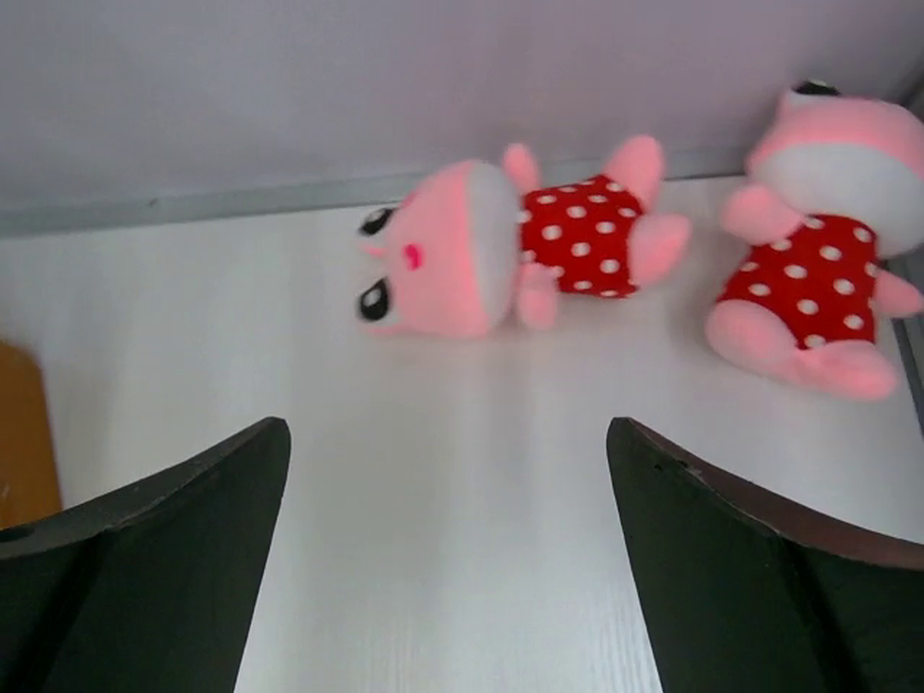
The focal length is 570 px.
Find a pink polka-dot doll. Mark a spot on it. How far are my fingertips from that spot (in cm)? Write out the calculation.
Where the fingertips would meet: pixel (447, 428), depth ≈ 14.9 cm
Pink polka-dot doll: pixel (829, 205), depth ≈ 30.4 cm
Forward = object depth - fingertip depth = 30.4 - 14.9 = 15.5 cm
Right of the fingertips ≈ 20.3 cm
Down from the fingertips ≈ -9.9 cm
Total distance = √(forward² + right² + down²) = √(15.5² + 20.3² + (-9.9)²) = 27.4 cm
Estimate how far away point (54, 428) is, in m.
0.398
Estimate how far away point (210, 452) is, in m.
0.113
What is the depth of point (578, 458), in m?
0.354
